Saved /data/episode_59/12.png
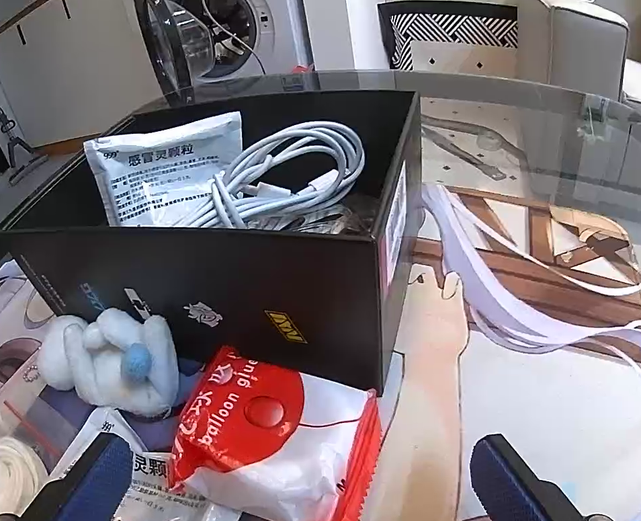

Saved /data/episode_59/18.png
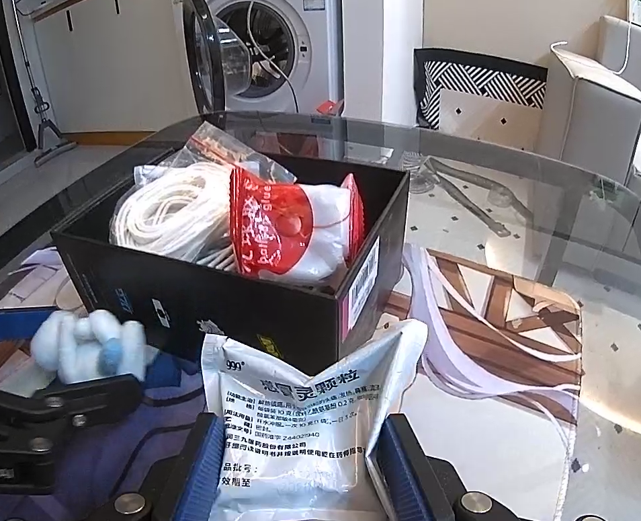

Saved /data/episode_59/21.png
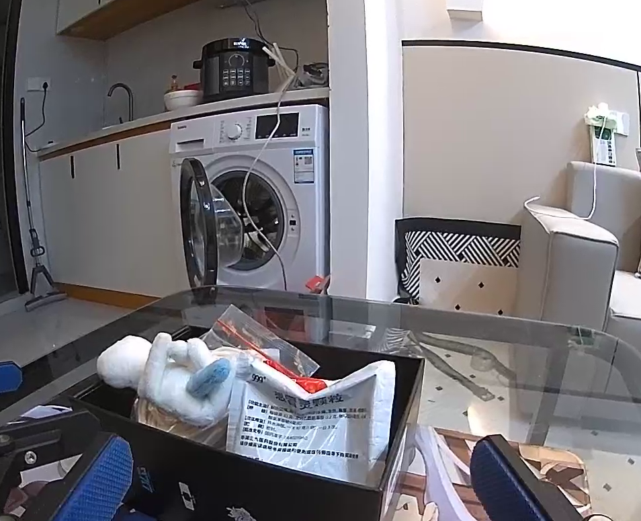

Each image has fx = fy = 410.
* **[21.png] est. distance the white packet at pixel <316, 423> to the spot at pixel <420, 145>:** 165 centimetres
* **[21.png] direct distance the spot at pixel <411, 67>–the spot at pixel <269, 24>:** 76 centimetres
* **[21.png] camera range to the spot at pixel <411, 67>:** 160 centimetres
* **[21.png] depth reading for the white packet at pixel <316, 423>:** 18 centimetres
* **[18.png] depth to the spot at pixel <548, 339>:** 22 centimetres
